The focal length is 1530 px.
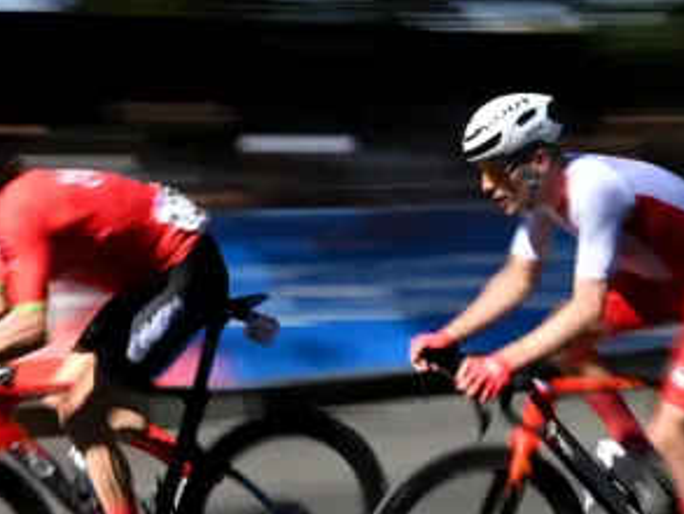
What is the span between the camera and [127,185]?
498 cm

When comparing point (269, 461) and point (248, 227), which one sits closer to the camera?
point (269, 461)

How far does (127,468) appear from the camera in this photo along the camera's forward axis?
4.84m

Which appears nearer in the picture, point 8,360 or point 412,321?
point 8,360

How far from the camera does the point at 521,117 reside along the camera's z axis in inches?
180

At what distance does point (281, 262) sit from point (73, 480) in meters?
5.22

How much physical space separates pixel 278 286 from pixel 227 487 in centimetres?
489

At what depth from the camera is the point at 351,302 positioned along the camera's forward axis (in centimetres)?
1021

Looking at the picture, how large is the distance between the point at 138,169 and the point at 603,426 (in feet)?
21.6

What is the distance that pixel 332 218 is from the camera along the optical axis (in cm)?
1037

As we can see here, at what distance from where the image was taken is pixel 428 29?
50.3ft

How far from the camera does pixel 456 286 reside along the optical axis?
10814mm

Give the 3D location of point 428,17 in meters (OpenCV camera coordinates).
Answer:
(0.87, -2.41, 15.46)

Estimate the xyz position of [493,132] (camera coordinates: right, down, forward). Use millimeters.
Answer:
(451, -371, 4554)

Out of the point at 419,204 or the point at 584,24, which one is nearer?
the point at 419,204

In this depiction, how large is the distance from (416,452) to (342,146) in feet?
13.0

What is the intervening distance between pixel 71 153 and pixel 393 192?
240 cm

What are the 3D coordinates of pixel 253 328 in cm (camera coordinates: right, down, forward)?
(-30, 24, 516)

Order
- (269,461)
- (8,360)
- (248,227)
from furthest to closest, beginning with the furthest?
(248,227) > (269,461) > (8,360)

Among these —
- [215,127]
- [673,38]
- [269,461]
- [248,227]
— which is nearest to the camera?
[269,461]

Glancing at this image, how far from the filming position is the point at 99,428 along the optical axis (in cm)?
483

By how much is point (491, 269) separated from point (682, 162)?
3263 mm

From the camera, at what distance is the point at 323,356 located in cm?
997
